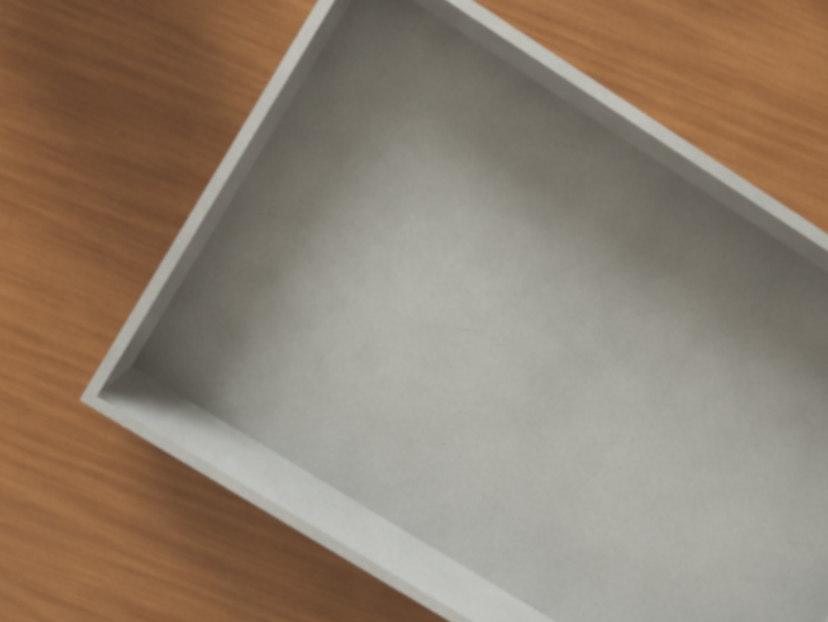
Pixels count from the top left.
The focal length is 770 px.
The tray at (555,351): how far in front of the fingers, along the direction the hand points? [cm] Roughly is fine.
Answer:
Approx. 11 centimetres
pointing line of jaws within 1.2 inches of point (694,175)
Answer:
No
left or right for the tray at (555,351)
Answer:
Right
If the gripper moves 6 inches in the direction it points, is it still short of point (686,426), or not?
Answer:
No
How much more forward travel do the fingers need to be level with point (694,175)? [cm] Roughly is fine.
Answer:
Approx. 10 centimetres
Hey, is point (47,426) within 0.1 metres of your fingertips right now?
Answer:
No
